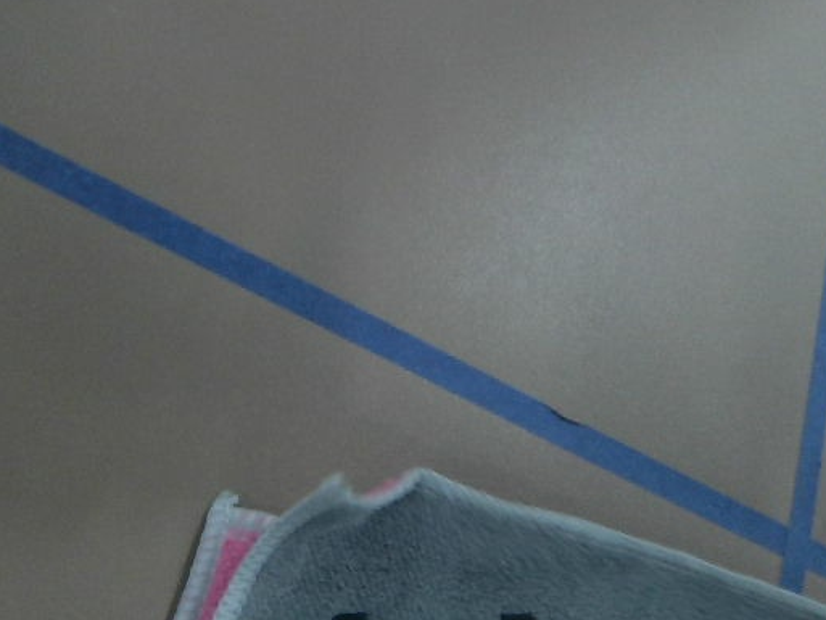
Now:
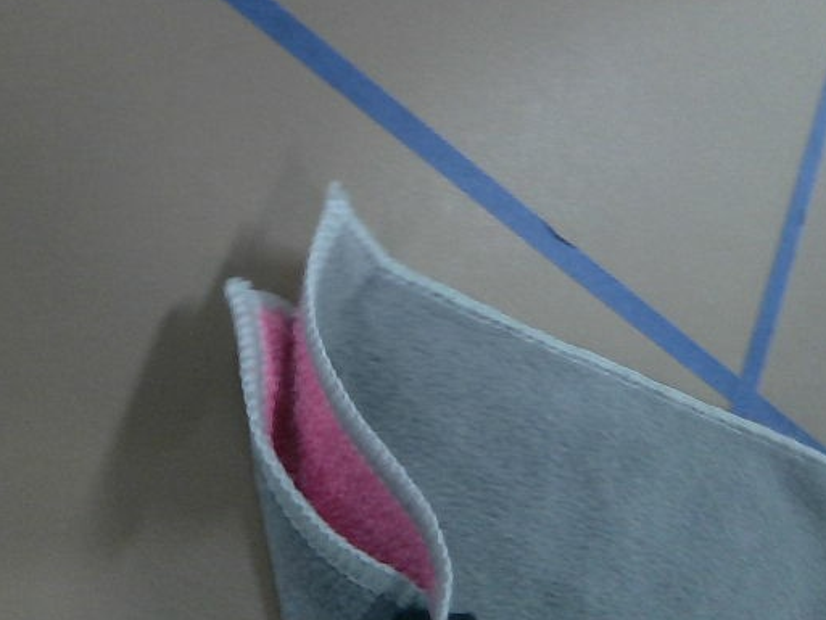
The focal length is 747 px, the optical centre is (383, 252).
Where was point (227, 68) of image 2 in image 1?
[330, 385]
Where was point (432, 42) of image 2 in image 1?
[523, 299]
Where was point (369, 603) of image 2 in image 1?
out of view
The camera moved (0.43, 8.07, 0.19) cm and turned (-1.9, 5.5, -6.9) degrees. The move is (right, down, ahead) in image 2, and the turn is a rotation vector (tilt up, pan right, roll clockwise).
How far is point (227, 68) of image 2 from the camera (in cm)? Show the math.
Match in image 1: (330, 385)
Lens distortion: small
Corrected for the turn = (330, 385) rotated by (1.9, -5.5, 6.9) degrees = (244, 349)
Shift in y = 349 - 68 = 281 px
Pixels from centre = 349 - 252 = 97 px
Depth = (focal length * move down - pixels from centre * move ahead) / shift = (747 * 8.07 - 97 * 0.19) / 281 = (6028.29 - 18.43) / 281 = 6009.86 / 281 = 21.4 cm
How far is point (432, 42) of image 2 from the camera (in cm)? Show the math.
Match in image 1: (523, 299)
Lens distortion: small
Corrected for the turn = (523, 299) rotated by (1.9, -5.5, 6.9) degrees = (445, 286)
Shift in y = 286 - 42 = 244 px
Pixels from centre = 286 - 252 = 34 px
Depth = (focal length * move down - pixels from centre * move ahead) / shift = (747 * 8.07 - 34 * 0.19) / 244 = (6028.29 - 6.46) / 244 = 6021.83 / 244 = 24.7 cm
